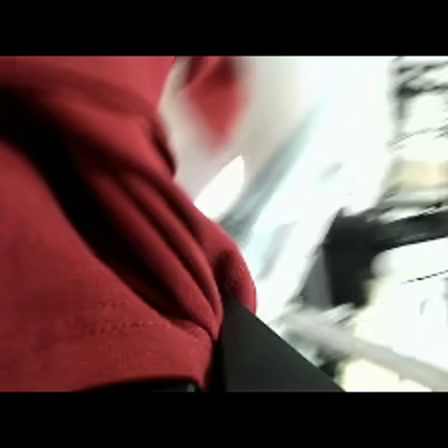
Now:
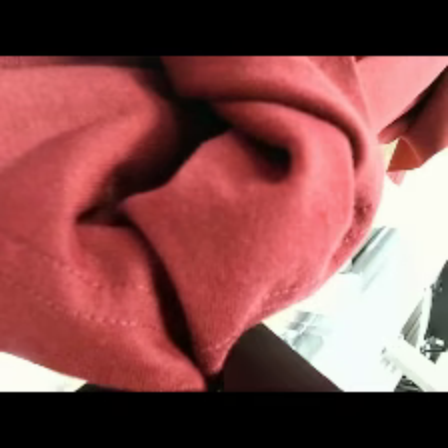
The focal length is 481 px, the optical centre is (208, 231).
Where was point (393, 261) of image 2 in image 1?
[263, 226]
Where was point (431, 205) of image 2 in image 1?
[290, 174]
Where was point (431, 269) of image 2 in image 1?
[311, 235]
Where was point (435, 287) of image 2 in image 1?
[320, 251]
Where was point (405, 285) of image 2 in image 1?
[288, 252]
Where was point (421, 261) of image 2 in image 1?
[298, 229]
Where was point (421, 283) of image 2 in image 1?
[305, 249]
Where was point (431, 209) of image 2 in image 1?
[292, 178]
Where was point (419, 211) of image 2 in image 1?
[279, 181]
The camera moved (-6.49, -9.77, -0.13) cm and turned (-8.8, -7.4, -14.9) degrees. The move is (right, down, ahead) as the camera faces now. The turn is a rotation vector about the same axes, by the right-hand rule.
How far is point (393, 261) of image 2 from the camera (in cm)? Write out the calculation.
Match in image 1: (263, 226)
Lens distortion: small
With the camera's turn undone = (263, 226) rotated by (8.8, 7.4, 14.9) degrees = (337, 174)
Shift in y = 174 - 261 = -87 px
Pixels from centre = 174 - 231 = -57 px
Depth = (focal length × move down - pixels from centre × move ahead) / shift = (481 × (-9.77) - (-57) × (-0.13)) / (-87) = (-4699.37 - 7.41) / (-87) = -4706.78 / (-87) = 54.1 cm
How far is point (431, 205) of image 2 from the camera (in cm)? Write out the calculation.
Match in image 1: (290, 174)
Lens distortion: small
With the camera's turn undone = (290, 174) rotated by (8.8, 7.4, 14.9) degrees = (381, 128)
Shift in y = 128 - 205 = -77 px
Pixels from centre = 128 - 231 = -103 px
Depth = (focal length × move down - pixels from centre × move ahead) / shift = (481 × (-9.77) - (-103) × (-0.13)) / (-77) = (-4699.37 - 13.39) / (-77) = -4712.76 / (-77) = 61.2 cm
